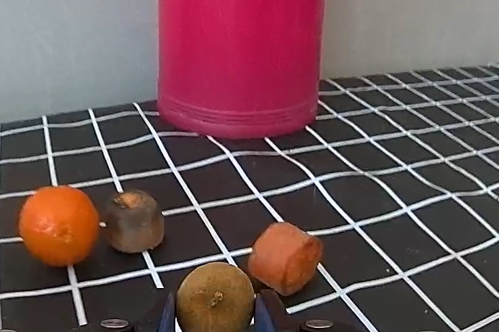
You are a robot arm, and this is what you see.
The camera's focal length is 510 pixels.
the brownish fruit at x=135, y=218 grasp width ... 1.2 inches.
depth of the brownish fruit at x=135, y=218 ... 9.8 inches.
